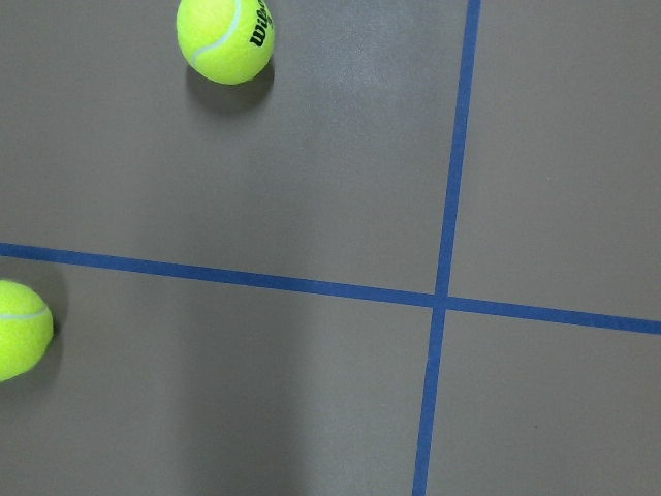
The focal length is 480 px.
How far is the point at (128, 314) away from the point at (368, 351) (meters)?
0.185 meters.
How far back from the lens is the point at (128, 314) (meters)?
0.363 meters.
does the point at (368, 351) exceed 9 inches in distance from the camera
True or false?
True.
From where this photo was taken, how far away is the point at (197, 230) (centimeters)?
36.6 centimeters.
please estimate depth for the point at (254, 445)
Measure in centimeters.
36.0 centimeters.
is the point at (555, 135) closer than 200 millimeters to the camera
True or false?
False.
